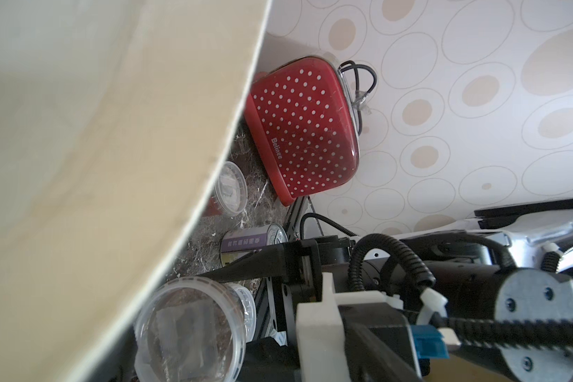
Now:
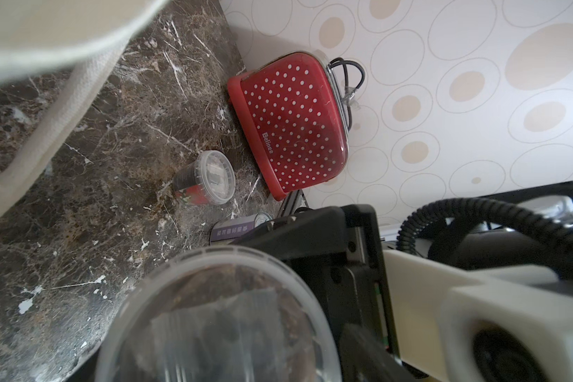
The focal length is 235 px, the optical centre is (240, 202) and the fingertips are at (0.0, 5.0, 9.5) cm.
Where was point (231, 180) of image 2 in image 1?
[242, 191]
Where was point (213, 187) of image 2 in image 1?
[226, 199]
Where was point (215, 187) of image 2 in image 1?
[228, 199]
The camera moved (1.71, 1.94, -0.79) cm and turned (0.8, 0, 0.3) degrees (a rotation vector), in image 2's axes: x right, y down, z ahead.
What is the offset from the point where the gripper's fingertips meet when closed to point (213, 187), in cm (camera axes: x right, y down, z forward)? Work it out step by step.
In image 1: (226, 199)
Lens distortion: small
With the camera's turn undone = (226, 199) rotated by (-0.8, 0, -0.3) degrees = (226, 202)
Disparity in y = 202 - 187 = 15 px
Pixels from centre = 202 - 202 = 0 px
Depth = (focal length * move down - pixels from centre * move ahead) / disparity = (235 * 1.94 - 0 * (-0.79)) / 15 = (455.9 - 0) / 15 = 455.9 / 15 = 30.4 cm
Right of the camera = (x - centre x) * depth / focal length = (213 - 240) * 30.4 / 235 = -3.5 cm
Down from the camera = (y - centre y) * depth / focal length = (187 - 202) * 30.4 / 235 = -1.9 cm
Offset = (right, down, depth) - fingertips = (-3.5, -1.9, 30.4) - (0.0, 5.0, 9.5) = (-3.5, -6.9, 20.9) cm
If I closed now, would that point be between the fingertips? no
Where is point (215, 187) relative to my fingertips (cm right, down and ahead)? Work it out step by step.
In image 1: (228, 199)
Lens distortion: small
With the camera's turn undone = (228, 199) rotated by (-0.8, 0, -0.3) degrees = (228, 202)
Disparity in y = 202 - 187 = 15 px
Pixels from centre = 202 - 202 = 0 px
Depth = (focal length * move down - pixels from centre * move ahead) / disparity = (235 * 1.94 - 0 * (-0.79)) / 15 = (455.9 - 0) / 15 = 455.9 / 15 = 30.4 cm
Right of the camera = (x - centre x) * depth / focal length = (215 - 240) * 30.4 / 235 = -3.2 cm
Down from the camera = (y - centre y) * depth / focal length = (187 - 202) * 30.4 / 235 = -1.9 cm
Offset = (right, down, depth) - fingertips = (-3.2, -1.9, 30.4) - (0.0, 5.0, 9.5) = (-3.2, -6.9, 20.9) cm
If I closed now, would that point be between the fingertips? no
